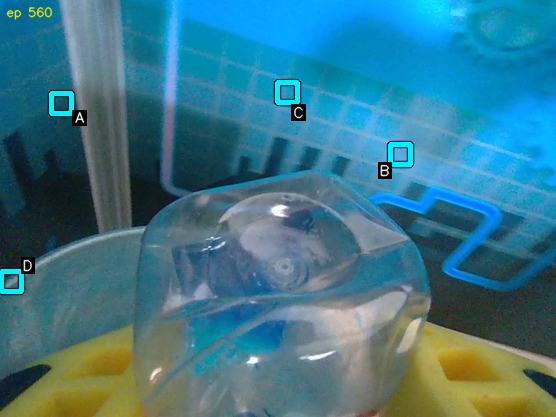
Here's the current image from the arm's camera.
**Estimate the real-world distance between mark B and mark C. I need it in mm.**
~162 millimetres

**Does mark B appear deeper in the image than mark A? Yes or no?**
Yes

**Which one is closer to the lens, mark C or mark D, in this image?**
Mark D

